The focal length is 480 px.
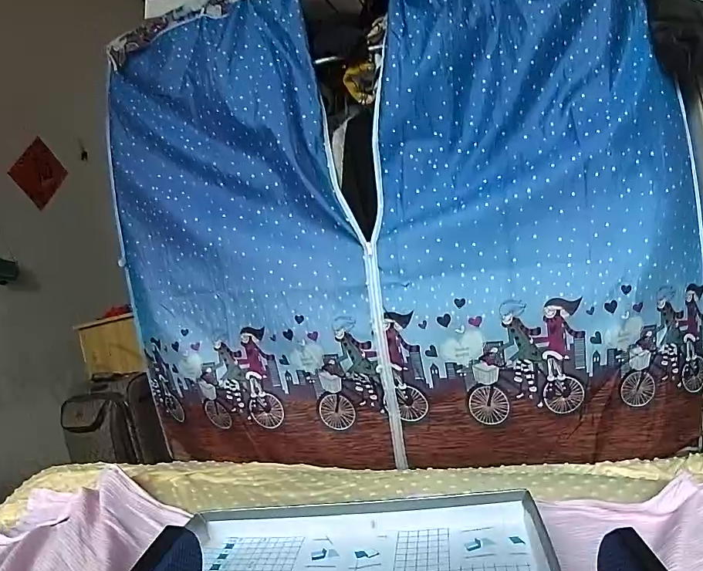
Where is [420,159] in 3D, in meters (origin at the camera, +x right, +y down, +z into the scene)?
(0.147, -0.289, 1.041)

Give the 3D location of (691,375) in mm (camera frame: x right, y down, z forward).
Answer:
(792, 169, 891)

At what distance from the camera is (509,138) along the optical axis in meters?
0.967

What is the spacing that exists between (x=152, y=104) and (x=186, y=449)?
1029 mm

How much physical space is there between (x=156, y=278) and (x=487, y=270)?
2.875 ft

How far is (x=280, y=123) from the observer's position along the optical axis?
3.585 feet

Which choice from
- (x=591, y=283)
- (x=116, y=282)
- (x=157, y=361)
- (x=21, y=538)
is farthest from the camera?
(x=116, y=282)

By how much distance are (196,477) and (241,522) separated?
17.6cm

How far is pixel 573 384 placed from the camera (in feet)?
3.059

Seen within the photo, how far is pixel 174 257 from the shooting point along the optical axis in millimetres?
1231

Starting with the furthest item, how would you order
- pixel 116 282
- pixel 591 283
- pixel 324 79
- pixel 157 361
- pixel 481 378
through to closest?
pixel 116 282 → pixel 157 361 → pixel 324 79 → pixel 481 378 → pixel 591 283

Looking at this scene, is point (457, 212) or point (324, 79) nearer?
point (457, 212)

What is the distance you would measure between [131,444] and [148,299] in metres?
0.457

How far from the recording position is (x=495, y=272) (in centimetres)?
96.1

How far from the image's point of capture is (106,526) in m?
0.425

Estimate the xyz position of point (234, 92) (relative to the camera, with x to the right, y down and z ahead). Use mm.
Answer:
(-299, -505, 1124)

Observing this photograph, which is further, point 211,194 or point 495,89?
point 211,194

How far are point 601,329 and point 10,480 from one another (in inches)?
94.84

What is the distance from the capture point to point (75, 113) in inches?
96.18

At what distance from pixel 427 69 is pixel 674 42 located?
557 millimetres

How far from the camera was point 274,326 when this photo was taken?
1138 millimetres

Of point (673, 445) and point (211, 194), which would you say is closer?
point (673, 445)

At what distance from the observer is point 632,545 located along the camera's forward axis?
0.077 metres
